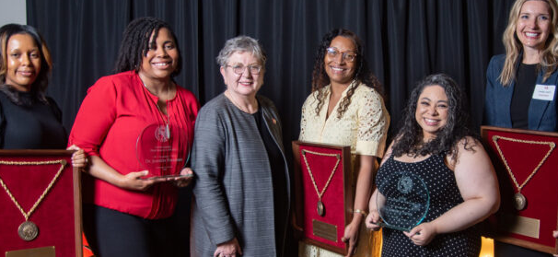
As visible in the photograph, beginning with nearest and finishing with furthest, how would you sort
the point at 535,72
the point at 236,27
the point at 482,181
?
the point at 482,181
the point at 535,72
the point at 236,27

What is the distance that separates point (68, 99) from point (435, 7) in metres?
2.64

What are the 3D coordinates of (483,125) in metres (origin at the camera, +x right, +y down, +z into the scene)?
(1.04, -0.01, 2.34)

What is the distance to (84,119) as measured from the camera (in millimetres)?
2008

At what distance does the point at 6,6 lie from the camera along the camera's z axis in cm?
325

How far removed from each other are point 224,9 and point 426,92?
1702mm

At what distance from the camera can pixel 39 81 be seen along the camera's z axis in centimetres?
216

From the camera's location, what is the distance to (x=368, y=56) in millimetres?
3242

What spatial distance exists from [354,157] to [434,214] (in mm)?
519

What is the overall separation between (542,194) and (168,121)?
1.70m

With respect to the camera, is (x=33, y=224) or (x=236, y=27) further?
(x=236, y=27)

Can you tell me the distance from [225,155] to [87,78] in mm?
1599

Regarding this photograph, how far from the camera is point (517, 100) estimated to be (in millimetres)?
2237

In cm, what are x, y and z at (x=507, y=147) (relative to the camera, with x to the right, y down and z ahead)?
(102, 9, 207)

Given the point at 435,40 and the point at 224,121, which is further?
the point at 435,40

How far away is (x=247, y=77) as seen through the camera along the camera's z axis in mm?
2102

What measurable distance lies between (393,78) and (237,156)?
5.31 ft

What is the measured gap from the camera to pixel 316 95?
2.52 metres

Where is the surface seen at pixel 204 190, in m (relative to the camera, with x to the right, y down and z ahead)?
(-0.32, 0.27, 2.00)

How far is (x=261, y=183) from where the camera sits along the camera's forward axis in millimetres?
2085

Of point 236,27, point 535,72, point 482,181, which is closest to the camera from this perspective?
point 482,181

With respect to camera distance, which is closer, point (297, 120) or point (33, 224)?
point (33, 224)

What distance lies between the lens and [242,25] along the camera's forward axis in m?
3.20
